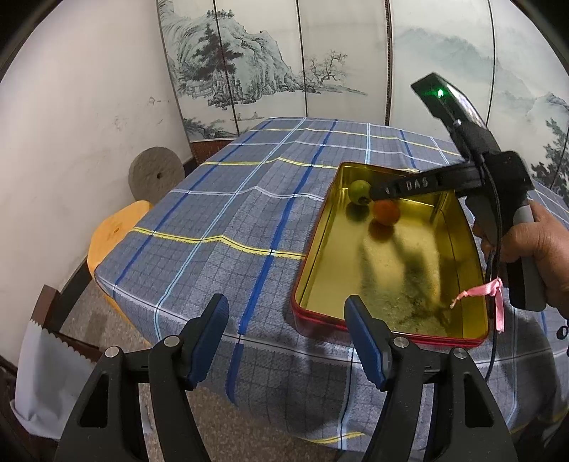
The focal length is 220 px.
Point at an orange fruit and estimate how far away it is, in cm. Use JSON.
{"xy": [385, 212], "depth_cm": 24.8}
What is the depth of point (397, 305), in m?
0.192
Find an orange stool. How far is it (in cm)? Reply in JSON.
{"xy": [117, 234], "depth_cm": 57.9}
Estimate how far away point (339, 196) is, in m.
0.310
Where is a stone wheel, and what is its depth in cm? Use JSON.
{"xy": [154, 175], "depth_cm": 130.2}
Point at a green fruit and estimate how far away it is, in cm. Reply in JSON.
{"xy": [359, 187], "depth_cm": 27.8}
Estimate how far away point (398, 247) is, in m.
0.243
